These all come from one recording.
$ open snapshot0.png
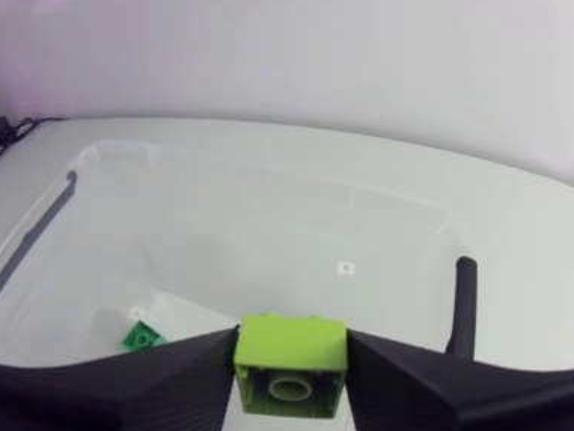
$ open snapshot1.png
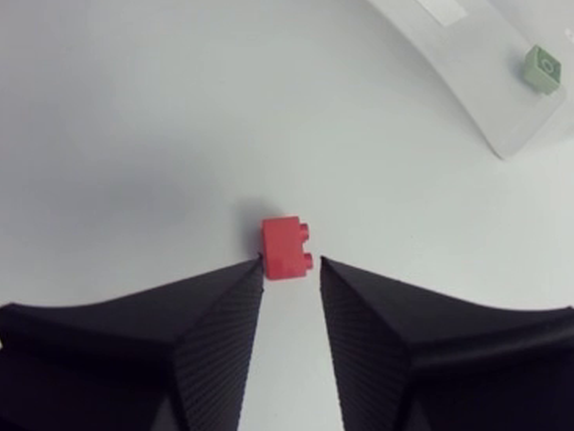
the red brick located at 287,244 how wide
2.3 centimeters
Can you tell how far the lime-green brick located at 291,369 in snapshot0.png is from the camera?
11.4 centimeters
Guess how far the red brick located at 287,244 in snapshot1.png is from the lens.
17.6 centimeters
